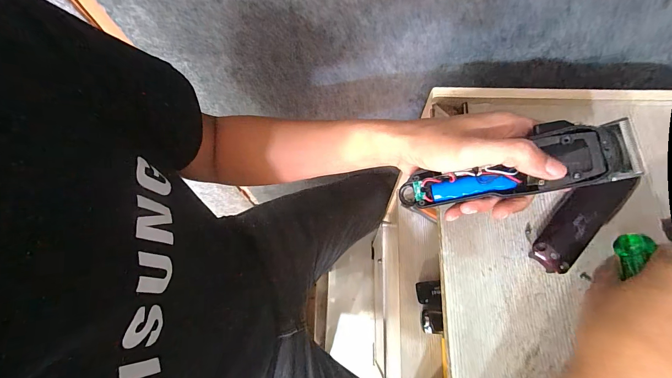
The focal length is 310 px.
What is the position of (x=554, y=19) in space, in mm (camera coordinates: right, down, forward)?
(264, -205, 380)

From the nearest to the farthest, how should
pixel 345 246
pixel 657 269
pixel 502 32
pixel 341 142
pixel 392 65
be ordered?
pixel 657 269
pixel 341 142
pixel 502 32
pixel 392 65
pixel 345 246

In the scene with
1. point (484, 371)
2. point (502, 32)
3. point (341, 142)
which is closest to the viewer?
point (484, 371)

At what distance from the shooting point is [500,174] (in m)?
0.262

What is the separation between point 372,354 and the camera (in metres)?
1.067

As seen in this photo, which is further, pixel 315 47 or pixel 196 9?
pixel 315 47

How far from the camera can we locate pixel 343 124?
1.051ft

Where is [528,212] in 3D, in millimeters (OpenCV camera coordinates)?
(186, 23, 305)

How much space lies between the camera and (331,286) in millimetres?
1186

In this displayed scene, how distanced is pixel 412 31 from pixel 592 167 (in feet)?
0.860

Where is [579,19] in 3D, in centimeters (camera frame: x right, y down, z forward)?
(29.3, -20.4, 37.8)

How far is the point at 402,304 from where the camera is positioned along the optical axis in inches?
21.13

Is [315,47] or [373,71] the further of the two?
[373,71]

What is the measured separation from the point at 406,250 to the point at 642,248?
35.8 centimetres

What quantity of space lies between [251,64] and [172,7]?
0.117 m

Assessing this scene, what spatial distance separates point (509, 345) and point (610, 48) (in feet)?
1.352

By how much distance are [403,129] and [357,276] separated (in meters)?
0.966

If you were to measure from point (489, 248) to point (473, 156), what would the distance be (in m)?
0.105

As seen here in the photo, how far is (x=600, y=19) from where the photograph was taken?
37.6cm

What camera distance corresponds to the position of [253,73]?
0.481 m

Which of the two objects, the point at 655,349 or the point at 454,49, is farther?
the point at 454,49

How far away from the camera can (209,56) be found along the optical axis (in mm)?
454

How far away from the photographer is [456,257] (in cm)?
29.4
